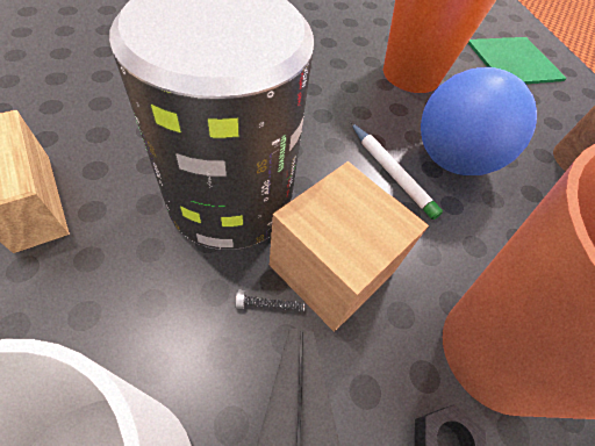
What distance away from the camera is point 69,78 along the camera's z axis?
10.64 inches

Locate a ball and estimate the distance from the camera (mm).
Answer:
(478, 121), 206 mm

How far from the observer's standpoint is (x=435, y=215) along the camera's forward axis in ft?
0.741

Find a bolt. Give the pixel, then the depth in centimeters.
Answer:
[265, 302], 18.5 centimeters

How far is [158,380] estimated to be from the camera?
0.546 ft

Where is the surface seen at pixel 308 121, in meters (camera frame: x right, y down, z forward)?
(0.008, -0.075, 0.271)

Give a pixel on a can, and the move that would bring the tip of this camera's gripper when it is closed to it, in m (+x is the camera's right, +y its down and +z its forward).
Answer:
[217,108], offset (-0.028, -0.091, -0.035)

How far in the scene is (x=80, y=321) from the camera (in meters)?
0.177

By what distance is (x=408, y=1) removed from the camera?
0.821 feet

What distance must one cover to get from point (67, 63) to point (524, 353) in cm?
34.1

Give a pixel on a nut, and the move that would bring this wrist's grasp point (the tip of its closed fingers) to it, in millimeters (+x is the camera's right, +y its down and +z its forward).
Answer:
[454, 423], offset (68, 34, 4)

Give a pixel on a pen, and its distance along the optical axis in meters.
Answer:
(399, 174), 0.240 meters

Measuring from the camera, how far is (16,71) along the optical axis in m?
0.269

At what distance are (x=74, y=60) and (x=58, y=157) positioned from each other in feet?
0.331

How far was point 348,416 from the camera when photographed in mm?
166

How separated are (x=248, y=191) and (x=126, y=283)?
0.086 m

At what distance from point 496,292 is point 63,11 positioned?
39.1 cm

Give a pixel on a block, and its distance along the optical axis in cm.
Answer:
[341,242], 15.7 cm

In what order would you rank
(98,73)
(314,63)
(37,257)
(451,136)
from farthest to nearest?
(314,63) > (98,73) > (451,136) > (37,257)

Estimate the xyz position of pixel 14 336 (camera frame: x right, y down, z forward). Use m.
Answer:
(-0.132, 0.053, 0.170)

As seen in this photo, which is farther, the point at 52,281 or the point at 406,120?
the point at 406,120

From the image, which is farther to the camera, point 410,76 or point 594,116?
point 410,76

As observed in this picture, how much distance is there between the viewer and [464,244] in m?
0.224
